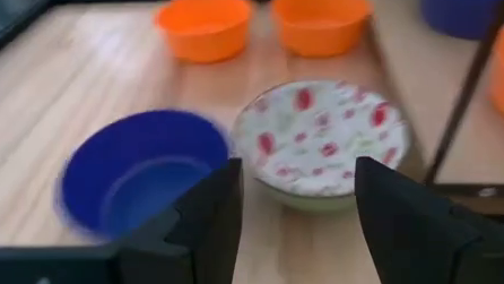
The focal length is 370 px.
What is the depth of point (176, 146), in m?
0.31
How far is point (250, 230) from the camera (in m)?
0.26
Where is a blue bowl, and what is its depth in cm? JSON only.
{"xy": [148, 156], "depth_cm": 30.9}
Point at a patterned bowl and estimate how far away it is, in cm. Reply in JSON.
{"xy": [319, 122], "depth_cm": 31.1}
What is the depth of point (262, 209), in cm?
27.6
